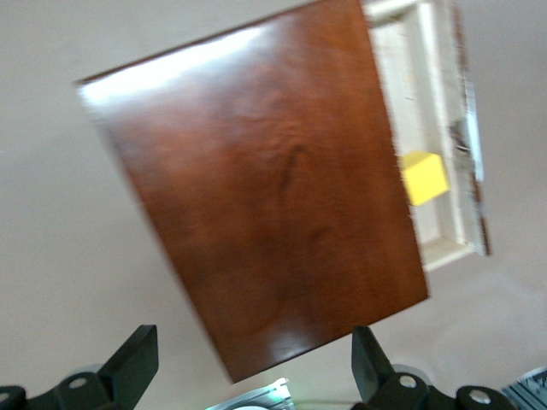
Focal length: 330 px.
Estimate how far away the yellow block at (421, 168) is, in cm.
42.2
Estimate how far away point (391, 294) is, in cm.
38.4
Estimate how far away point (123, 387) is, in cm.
11.8
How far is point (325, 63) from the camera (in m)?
0.302
